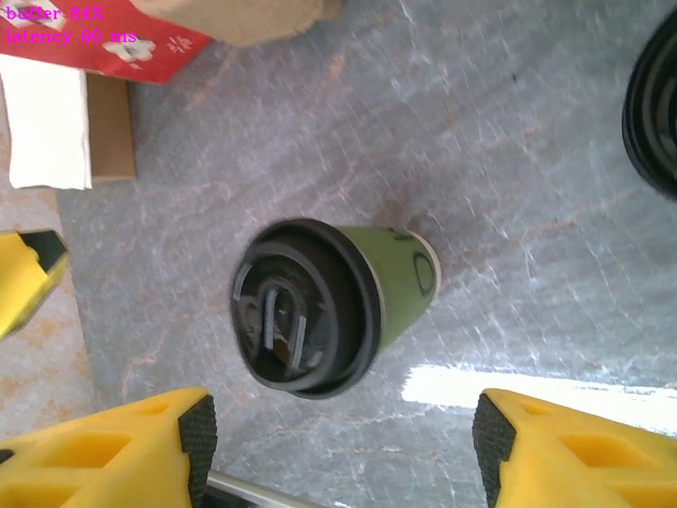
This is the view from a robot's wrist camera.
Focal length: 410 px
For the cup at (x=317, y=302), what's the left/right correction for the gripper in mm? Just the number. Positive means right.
-11

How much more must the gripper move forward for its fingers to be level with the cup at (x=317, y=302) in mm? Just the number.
86

